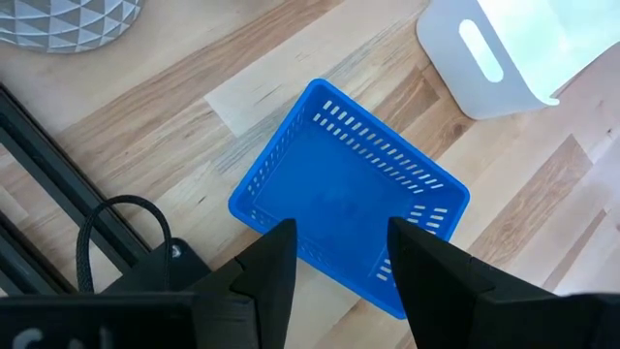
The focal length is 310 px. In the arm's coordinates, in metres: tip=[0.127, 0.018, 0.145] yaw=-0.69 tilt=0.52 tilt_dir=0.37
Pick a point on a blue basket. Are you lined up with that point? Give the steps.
Blue basket: pixel (339, 175)
Going straight down, the gripper lands at: (274, 218)
Offset right in the picture ≈ 0.057 m
Offset up in the picture ≈ 0.036 m
Picture right, in the arm's axes = (cos(yaw), sin(yaw)) = (cos(-0.69), sin(-0.69)) = (0.771, -0.637)
Picture up, in the arm's axes = (-sin(yaw), cos(yaw)) = (0.637, 0.771)
Move = offset right · picture right + offset up · picture up = 0.057 · (0.771, -0.637) + 0.036 · (0.637, 0.771) = (0.067, -0.009) m
Target = tip + move = (0.127, 0.018) + (0.067, -0.009) = (0.194, 0.009) m
Length of the move = √(0.067² + (-0.009)²) = 0.068 m
Lined up (within 0.02 m)? 0.068 ≥ 0.02, so no
